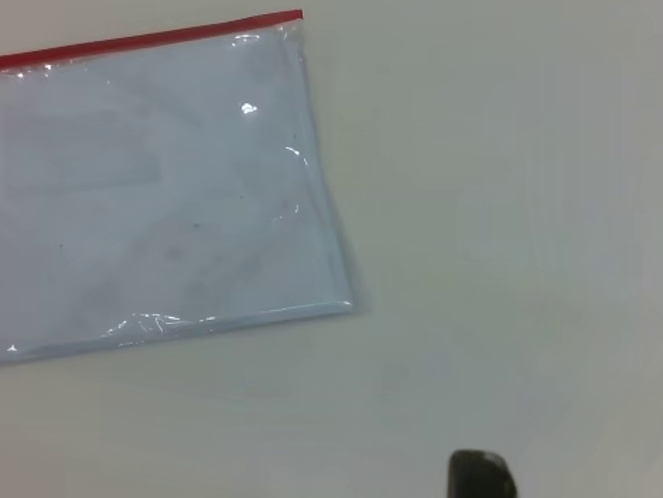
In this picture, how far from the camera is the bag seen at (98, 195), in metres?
0.546 m
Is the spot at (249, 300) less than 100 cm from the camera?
Yes
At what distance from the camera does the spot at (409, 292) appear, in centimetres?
53.3 cm
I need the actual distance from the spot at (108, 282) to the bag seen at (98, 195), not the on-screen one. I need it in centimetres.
6.4 cm
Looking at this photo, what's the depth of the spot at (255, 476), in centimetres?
46.1 cm
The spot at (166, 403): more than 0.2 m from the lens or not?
Yes
